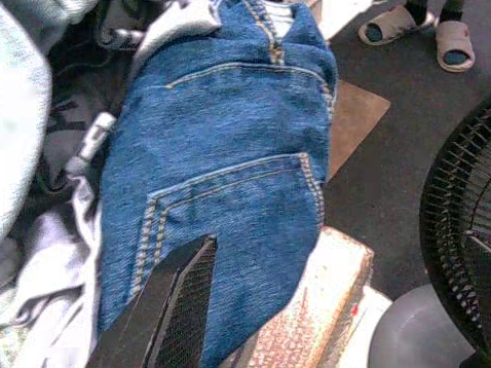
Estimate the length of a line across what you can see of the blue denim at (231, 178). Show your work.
True size ~ 11.4 cm
Endpoints: (112, 138), (323, 210)
Size in the image = sqrt((323 - 112)**2 + (210 - 138)**2) = 223 px
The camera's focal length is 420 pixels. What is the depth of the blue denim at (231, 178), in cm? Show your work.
Distance = focal length * true size / size in the image = 420 * 11.4 / 223 = 21.5 cm
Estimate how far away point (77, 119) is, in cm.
20.2
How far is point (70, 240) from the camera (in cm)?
16.7
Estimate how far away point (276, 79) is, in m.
0.23
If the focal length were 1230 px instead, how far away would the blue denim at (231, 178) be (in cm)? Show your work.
Distance = focal length * true size / size in the image = 1230 * 11.4 / 223 = 62.9 cm
